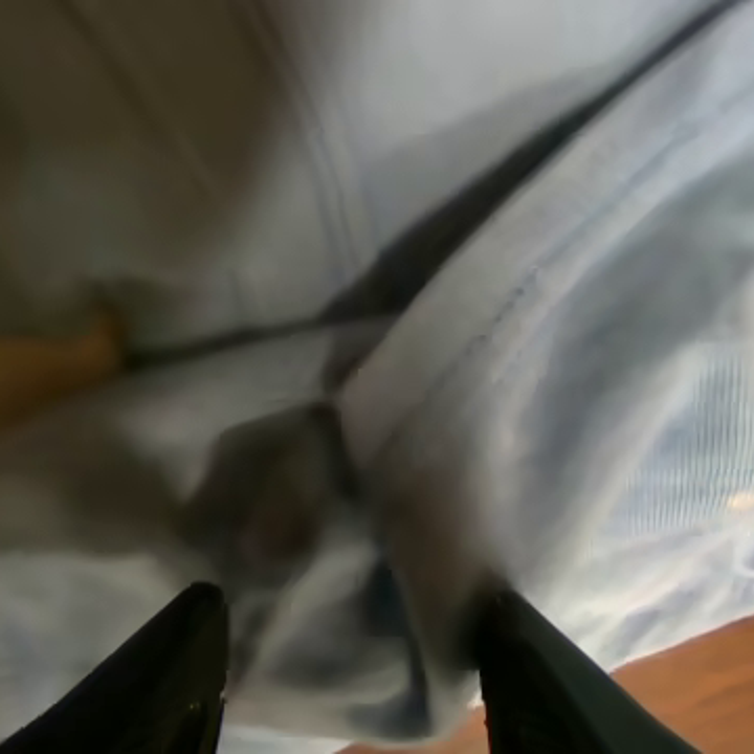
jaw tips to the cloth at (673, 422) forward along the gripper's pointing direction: 3.4 centimeters
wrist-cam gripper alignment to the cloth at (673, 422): Right 5.6 centimeters, up 1.3 centimeters
